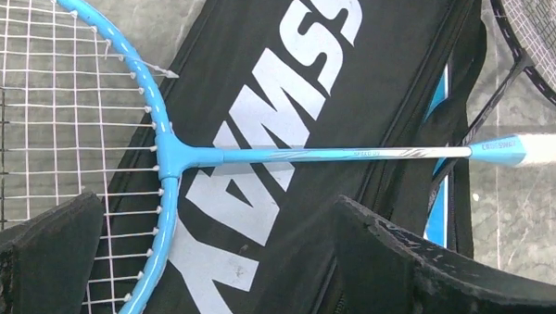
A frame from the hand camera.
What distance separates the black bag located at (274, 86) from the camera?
~23.0 cm

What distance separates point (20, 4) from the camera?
~18.3 cm

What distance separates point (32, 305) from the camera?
~9.1 cm

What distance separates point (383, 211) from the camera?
~23.7 cm

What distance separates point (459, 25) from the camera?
~34.1 cm

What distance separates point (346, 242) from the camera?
~12.9 cm

